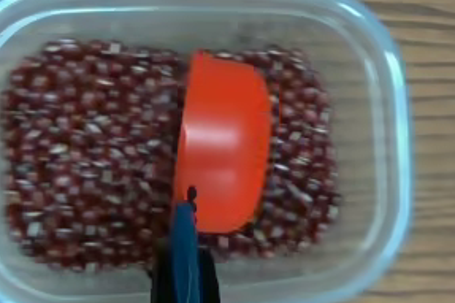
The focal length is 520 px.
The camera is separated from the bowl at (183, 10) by 18.2 centimetres.
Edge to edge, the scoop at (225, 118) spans 2.9 centimetres.
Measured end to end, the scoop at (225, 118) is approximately 5.7 centimetres.
